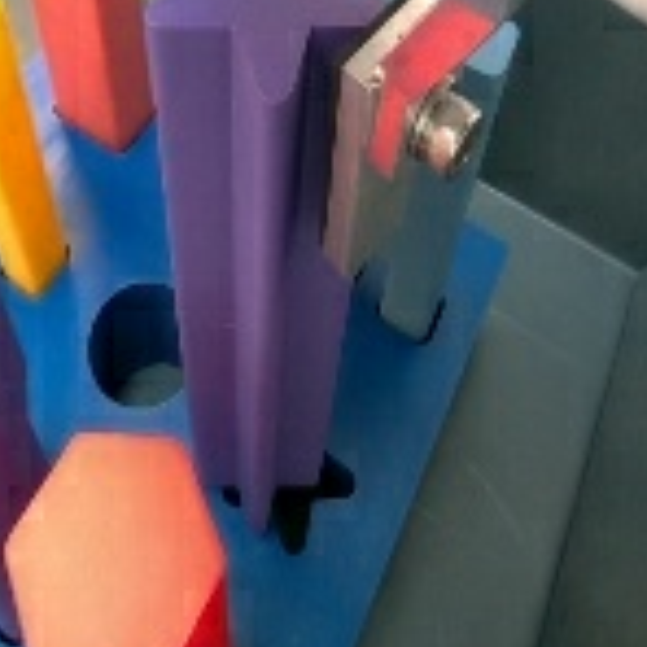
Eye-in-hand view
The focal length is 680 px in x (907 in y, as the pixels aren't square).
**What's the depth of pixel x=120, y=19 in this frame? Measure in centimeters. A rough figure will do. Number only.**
26

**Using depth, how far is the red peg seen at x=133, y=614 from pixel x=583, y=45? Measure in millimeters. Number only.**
275

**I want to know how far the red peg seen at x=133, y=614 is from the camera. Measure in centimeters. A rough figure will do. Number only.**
12

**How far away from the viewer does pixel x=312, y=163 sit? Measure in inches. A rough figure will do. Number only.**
5

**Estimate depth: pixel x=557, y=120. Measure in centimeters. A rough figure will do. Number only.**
34

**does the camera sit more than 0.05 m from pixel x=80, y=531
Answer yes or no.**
yes

